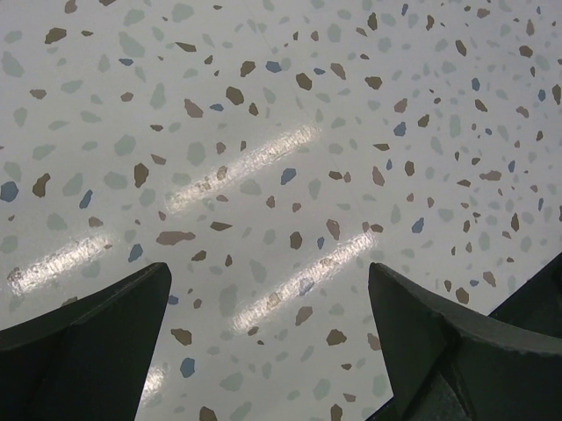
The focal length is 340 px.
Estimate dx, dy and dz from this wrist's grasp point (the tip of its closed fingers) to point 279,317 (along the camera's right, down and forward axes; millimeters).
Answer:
(2, 69, 156)

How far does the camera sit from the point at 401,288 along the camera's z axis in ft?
0.359

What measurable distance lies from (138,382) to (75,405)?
3.7 centimetres

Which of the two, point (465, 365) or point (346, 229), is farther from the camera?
point (346, 229)

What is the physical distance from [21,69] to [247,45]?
0.188 meters

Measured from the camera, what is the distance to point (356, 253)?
0.331 meters

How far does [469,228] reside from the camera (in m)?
0.369

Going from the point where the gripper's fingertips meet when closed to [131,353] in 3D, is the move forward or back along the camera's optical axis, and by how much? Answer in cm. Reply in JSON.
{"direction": "back", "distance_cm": 3.8}

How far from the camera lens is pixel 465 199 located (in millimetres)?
372

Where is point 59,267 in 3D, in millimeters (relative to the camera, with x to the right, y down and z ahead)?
(-177, 42, 263)

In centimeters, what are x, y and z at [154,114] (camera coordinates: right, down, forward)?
(-11.5, -8.6, 29.5)

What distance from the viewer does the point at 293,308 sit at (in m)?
0.309

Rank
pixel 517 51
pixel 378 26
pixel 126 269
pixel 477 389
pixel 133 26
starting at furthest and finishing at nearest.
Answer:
pixel 517 51
pixel 378 26
pixel 133 26
pixel 126 269
pixel 477 389

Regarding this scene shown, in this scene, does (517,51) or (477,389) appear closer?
(477,389)

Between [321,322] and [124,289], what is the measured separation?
0.772 feet

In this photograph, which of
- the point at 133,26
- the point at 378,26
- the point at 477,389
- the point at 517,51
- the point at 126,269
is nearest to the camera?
the point at 477,389

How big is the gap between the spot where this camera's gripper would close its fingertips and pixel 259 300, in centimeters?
16.3

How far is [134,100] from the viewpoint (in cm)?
29.2

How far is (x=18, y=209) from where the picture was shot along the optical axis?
0.260 meters

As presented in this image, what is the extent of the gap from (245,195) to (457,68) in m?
0.289

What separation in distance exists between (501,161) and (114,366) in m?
0.430

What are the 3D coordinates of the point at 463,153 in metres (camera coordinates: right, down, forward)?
(0.196, -0.067, 0.377)

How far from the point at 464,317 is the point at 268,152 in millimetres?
254

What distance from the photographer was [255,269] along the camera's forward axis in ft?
0.996

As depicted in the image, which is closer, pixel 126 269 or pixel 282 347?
pixel 126 269

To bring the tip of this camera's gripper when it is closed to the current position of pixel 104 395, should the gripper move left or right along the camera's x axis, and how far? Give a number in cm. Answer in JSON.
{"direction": "left", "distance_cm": 4.3}

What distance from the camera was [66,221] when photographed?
268 millimetres
